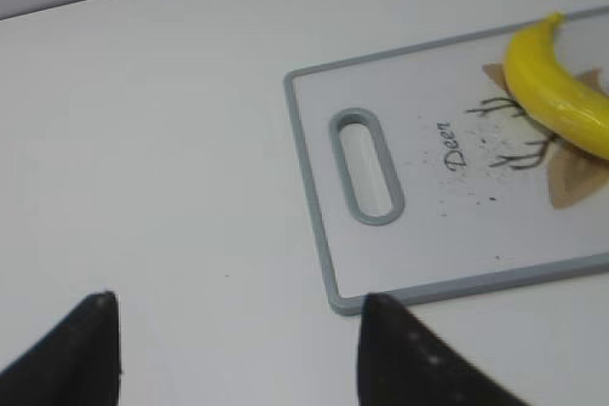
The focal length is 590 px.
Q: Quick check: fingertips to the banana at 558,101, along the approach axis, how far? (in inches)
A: approx. 12.0 in
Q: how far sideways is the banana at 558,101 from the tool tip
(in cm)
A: right: 22.4 cm
